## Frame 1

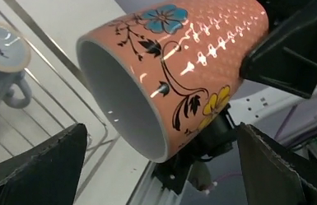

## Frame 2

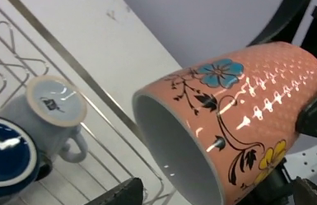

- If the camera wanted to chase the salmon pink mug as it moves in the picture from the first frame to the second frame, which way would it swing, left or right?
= right
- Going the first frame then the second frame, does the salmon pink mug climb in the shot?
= no
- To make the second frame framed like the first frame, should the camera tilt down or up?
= down
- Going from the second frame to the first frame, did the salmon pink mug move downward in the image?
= no
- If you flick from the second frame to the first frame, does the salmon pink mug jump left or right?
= left
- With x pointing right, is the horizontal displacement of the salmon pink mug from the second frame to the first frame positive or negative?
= negative
